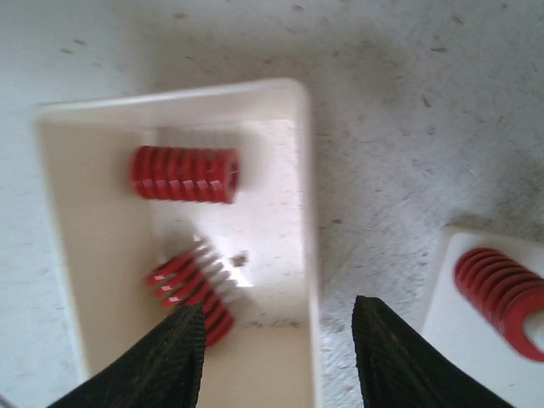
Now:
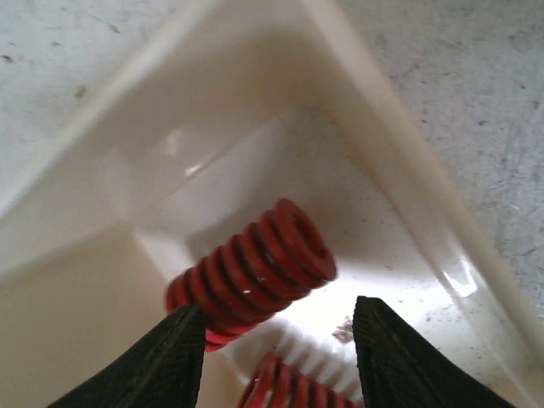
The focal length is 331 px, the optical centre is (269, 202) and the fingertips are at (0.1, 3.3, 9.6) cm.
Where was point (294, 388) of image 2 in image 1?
[191, 277]
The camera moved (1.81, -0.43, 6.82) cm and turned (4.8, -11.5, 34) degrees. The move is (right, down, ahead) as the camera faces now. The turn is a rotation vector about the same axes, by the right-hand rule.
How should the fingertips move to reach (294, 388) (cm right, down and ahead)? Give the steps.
In image 1: (191, 277)
Lens distortion: small
Without the rotation = (191, 277) rotated by (-4.8, 11.5, -34) degrees = (318, 316)
Disparity in y = 316 − 388 = -72 px
Pixels from centre = 316 − 202 = 114 px
Depth = (focal length × move down − pixels from centre × move ahead) / disparity = (331 × (-0.43) − 114 × 6.82) / (-72) = (-142.33 − 777.48) / (-72) = -919.81 / (-72) = 12.8 cm
Right of the camera = (x − centre x) × depth / focal length = (294 − 269) × 12.8 / 331 = 1.0 cm
Down from the camera = (y − centre y) × depth / focal length = (388 − 202) × 12.8 / 331 = 7.2 cm
Offset = (right, down, depth) − fingertips = (1.0, 7.2, 12.8) − (0.1, 3.3, 9.6) = (0.9, 3.9, 3.2) cm
Between the fingers? no
